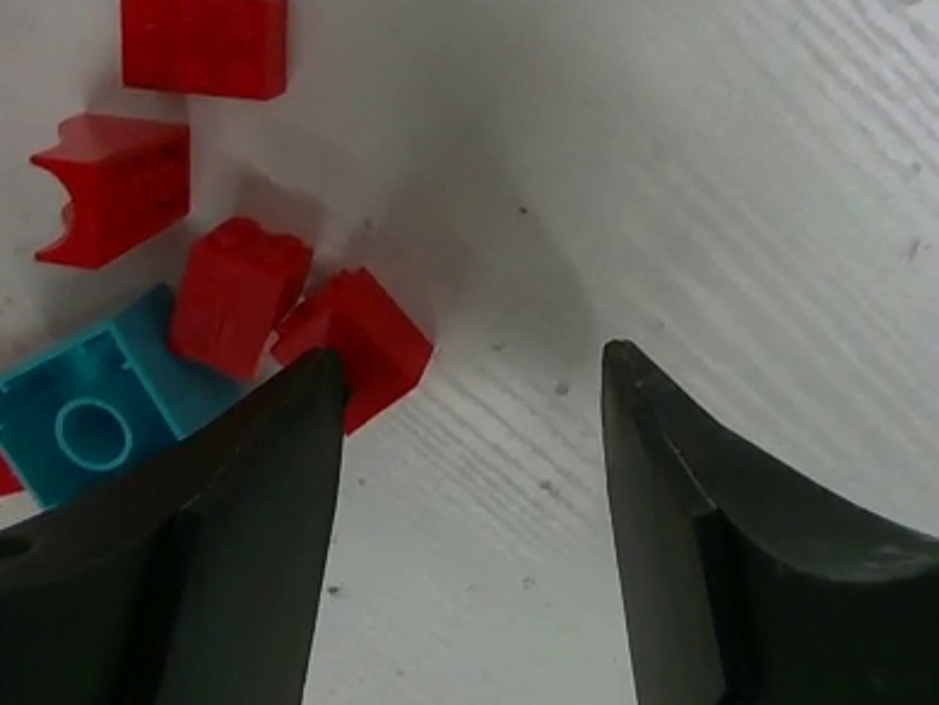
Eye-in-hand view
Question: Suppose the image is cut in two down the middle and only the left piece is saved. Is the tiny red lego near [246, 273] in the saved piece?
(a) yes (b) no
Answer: a

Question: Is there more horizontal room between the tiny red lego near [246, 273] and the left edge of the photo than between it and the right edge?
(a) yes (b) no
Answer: b

